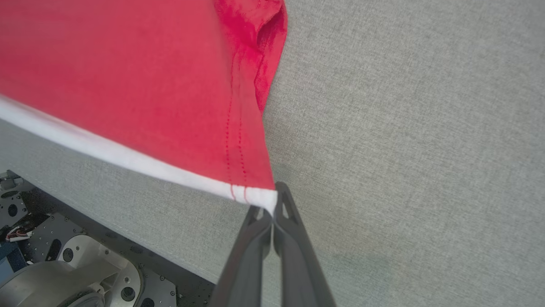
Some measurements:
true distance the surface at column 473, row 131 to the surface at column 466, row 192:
4.1 centimetres.
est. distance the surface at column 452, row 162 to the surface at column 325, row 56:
11.0 centimetres.
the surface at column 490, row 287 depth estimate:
13.7 centimetres.
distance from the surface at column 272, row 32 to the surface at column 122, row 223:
17.8 centimetres.
